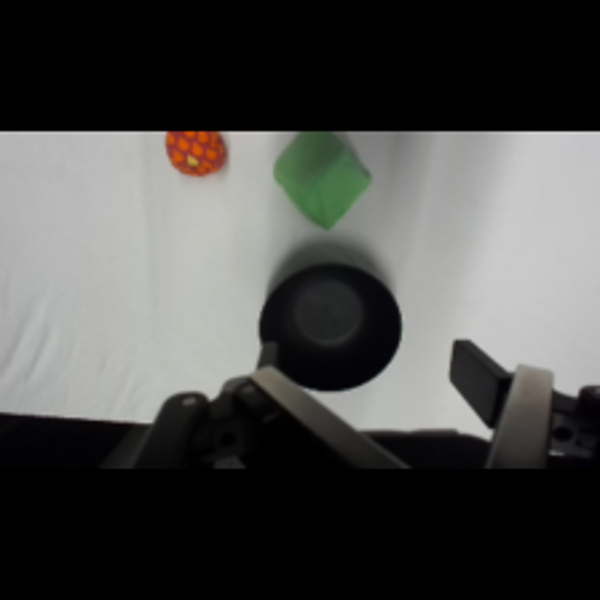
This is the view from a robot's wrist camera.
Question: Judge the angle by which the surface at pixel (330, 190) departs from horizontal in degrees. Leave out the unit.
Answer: 34

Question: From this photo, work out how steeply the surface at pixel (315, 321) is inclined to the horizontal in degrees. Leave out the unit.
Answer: 3

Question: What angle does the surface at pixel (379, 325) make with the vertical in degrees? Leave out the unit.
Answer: 36

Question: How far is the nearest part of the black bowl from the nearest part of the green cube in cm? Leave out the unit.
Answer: 4

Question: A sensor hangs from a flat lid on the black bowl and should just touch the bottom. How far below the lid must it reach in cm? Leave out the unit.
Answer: 5

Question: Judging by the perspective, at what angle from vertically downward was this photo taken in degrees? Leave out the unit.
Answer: 20

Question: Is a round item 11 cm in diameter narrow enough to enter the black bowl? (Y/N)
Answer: Y

